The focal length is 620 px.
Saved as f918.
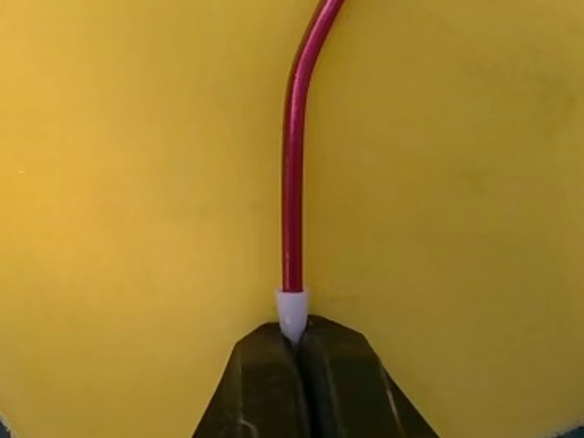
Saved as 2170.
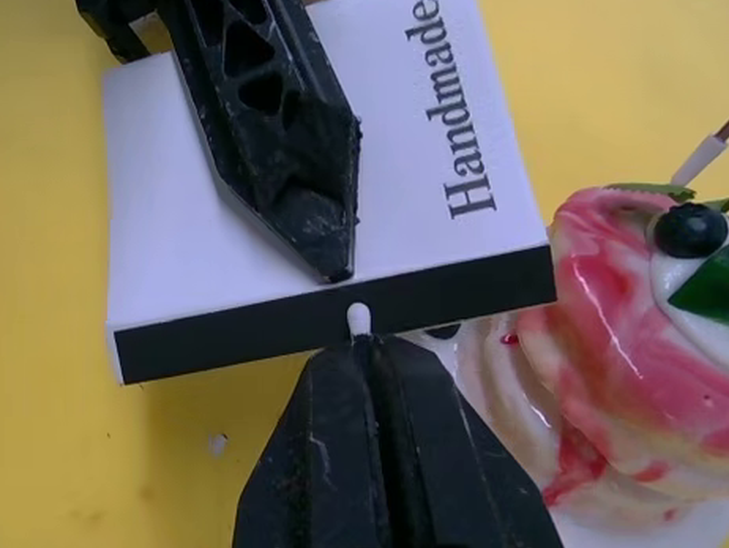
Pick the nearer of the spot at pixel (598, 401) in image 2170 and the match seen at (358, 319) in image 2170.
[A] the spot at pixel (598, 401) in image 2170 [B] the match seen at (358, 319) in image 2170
[B]
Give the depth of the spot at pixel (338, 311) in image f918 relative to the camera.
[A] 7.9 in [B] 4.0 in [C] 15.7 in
[B]
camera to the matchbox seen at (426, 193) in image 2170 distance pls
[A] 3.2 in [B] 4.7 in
[B]
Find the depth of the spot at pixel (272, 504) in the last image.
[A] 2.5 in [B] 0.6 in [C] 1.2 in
[A]
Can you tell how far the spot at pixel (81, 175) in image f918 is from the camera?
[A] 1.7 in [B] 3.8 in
[B]
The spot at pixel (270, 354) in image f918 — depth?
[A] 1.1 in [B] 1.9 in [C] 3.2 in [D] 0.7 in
[C]
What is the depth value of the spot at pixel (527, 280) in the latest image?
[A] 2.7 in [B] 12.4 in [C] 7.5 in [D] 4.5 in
[D]
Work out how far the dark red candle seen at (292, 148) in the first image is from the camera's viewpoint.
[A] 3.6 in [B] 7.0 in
[A]
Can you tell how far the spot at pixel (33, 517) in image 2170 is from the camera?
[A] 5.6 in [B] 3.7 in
[A]
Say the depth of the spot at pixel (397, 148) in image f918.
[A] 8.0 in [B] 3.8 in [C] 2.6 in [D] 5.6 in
[B]
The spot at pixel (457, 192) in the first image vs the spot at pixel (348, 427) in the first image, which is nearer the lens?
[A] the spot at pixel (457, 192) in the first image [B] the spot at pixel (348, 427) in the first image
[B]
